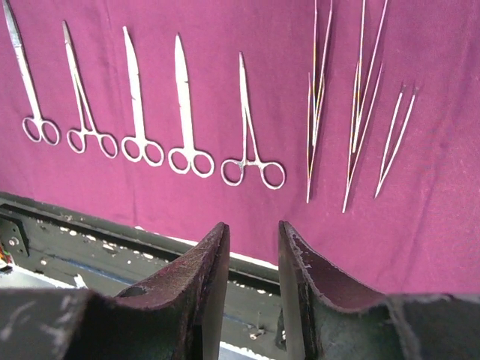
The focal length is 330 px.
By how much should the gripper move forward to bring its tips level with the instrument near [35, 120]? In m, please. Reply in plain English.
Counting only the direction the gripper points, the instrument near [35, 120] is ahead of the jaw tips by 0.223m.
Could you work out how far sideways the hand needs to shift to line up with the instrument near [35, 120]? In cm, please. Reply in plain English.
The side-to-side move that centers the gripper on the instrument near [35, 120] is 26.5cm left.
